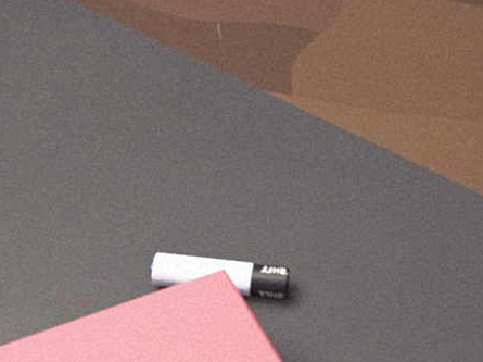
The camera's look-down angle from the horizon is 42 deg.
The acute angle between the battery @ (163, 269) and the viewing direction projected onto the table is 81 deg.
